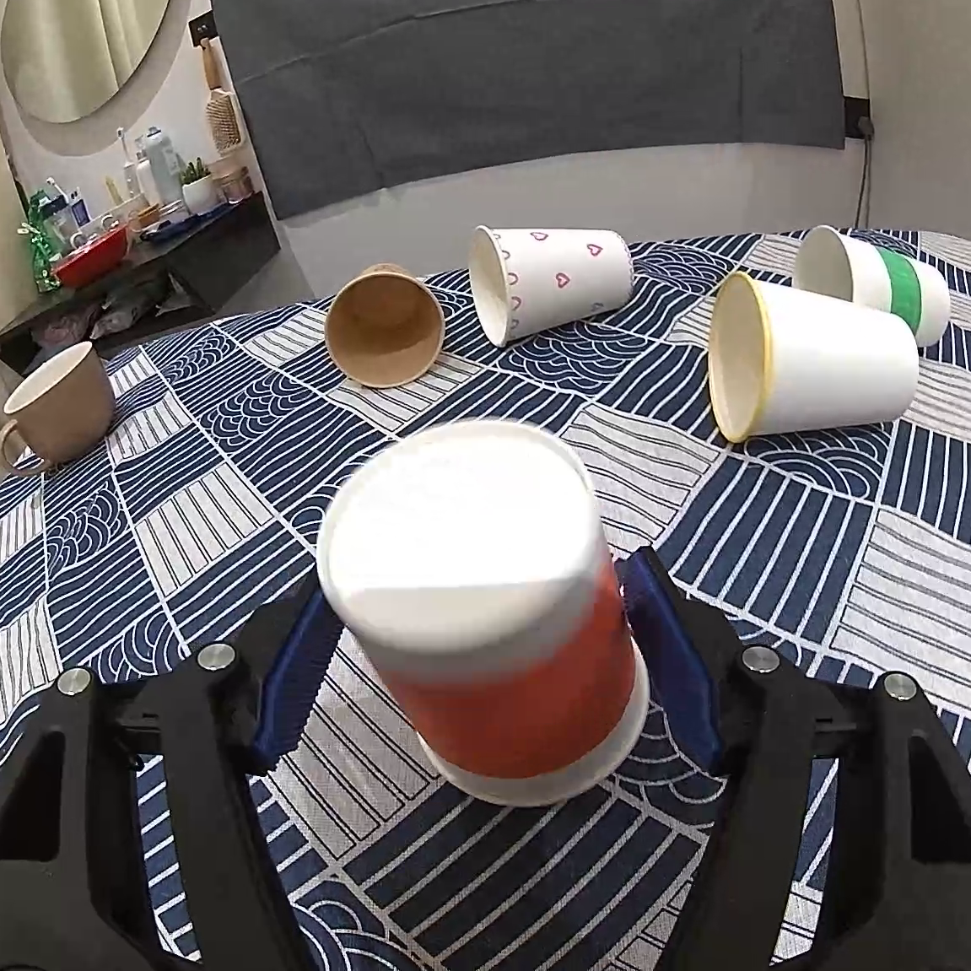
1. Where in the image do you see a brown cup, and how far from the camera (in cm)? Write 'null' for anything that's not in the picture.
x=385, y=330, 32.2cm
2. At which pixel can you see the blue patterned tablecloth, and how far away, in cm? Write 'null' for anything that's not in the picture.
x=907, y=548, 15.1cm
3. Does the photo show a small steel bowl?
nope
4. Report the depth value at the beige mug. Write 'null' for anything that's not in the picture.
29.4cm
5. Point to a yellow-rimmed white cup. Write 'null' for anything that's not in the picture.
x=806, y=373
